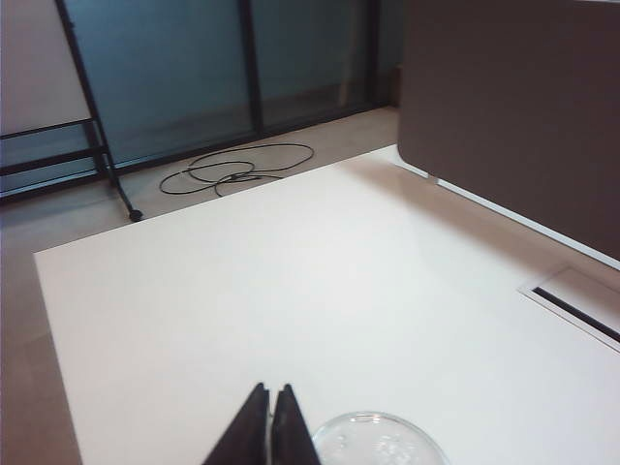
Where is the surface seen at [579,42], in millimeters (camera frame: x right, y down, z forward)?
(341, -244, 570)

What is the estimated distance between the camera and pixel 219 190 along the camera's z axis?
2.43 meters

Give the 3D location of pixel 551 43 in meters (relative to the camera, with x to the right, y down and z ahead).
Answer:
(0.321, -0.256, 0.602)

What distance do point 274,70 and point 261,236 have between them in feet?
8.16

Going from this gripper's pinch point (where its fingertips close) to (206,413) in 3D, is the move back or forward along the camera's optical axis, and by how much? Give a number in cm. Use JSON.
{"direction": "forward", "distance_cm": 36.7}

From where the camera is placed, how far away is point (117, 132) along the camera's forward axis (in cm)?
257.4

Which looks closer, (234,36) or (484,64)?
(484,64)

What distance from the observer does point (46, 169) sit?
2430 millimetres

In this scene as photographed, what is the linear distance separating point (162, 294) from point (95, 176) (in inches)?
87.70

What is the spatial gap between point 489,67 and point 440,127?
0.15m

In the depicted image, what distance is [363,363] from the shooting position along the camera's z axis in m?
0.51

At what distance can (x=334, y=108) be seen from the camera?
340.5 centimetres

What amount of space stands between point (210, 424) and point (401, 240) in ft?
1.35

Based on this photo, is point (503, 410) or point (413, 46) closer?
point (503, 410)

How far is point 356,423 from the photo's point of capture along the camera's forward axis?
0.921 feet

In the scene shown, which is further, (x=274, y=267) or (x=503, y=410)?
(x=274, y=267)

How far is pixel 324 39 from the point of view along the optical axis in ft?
10.12

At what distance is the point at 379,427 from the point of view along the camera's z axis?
277 millimetres

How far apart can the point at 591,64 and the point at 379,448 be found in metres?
0.56

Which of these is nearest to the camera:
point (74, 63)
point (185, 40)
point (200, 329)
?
point (200, 329)

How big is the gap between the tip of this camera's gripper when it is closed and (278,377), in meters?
0.42

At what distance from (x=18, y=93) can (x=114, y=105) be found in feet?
2.63

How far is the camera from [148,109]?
2.62 m

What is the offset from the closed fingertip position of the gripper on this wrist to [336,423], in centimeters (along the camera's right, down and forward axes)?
(2.2, 8.6, 18.6)

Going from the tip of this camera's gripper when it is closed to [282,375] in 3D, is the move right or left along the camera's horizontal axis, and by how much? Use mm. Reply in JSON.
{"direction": "left", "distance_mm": 29}

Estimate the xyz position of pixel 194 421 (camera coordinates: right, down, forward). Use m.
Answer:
(-0.125, 0.196, 0.454)

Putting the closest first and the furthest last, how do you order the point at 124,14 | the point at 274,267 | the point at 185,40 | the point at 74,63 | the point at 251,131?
1. the point at 274,267
2. the point at 74,63
3. the point at 124,14
4. the point at 185,40
5. the point at 251,131
